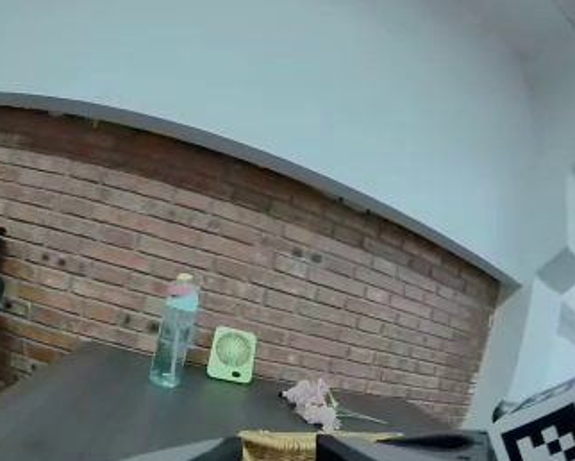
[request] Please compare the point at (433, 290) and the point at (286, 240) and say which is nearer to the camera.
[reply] the point at (286, 240)
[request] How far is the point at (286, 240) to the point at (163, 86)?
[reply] Roughly 24.2 inches in a straight line.
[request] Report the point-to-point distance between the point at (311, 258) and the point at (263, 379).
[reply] Straight line: 17.7 inches.
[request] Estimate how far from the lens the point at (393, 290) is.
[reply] Approximately 39.8 inches.
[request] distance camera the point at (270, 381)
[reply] Somewhere near 31.1 inches.
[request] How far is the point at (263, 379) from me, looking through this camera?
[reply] It's 30.8 inches away.
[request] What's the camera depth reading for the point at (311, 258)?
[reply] Approximately 36.8 inches.
